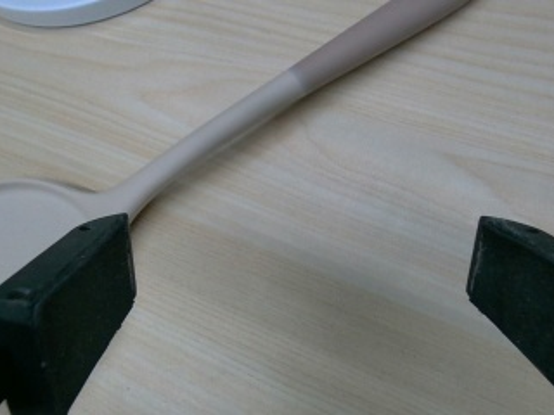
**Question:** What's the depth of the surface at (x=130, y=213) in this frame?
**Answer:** ~17.8 cm.

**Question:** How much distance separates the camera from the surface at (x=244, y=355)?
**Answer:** ~15.5 cm.

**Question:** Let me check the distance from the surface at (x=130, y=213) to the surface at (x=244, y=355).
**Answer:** ~8.4 cm.

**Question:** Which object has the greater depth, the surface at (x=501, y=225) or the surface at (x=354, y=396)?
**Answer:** The surface at (x=354, y=396).

